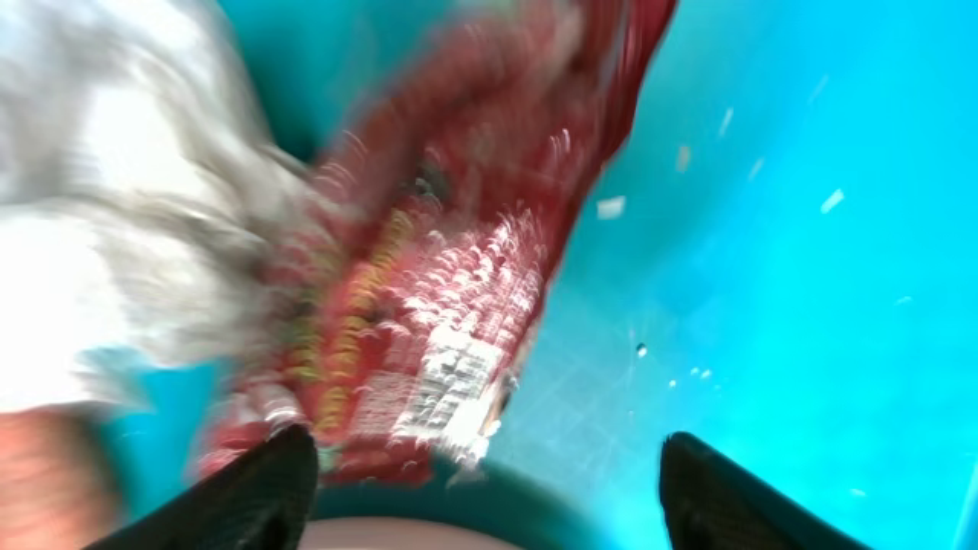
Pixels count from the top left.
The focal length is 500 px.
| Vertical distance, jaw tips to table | 3.6 centimeters |
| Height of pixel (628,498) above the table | 0.0 centimeters |
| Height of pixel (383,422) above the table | 2.5 centimeters |
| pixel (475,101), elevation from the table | 2.6 centimeters |
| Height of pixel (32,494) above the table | 2.0 centimeters |
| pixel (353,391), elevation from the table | 2.7 centimeters |
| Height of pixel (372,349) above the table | 2.9 centimeters |
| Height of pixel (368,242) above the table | 3.1 centimeters |
